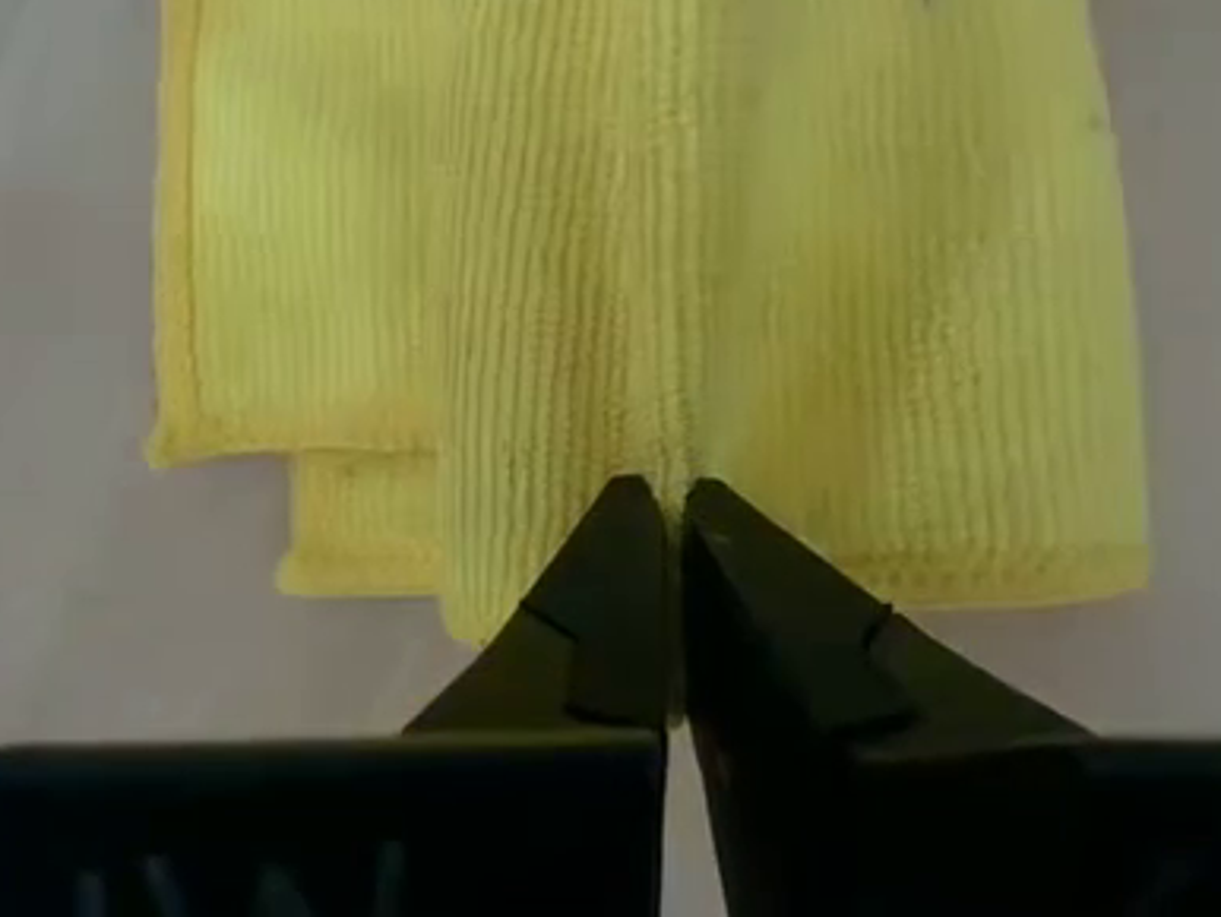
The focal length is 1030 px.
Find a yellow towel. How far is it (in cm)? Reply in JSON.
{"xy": [640, 200], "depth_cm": 10.4}
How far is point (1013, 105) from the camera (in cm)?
11.1
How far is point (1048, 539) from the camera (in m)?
0.107
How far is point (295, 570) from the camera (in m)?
0.134
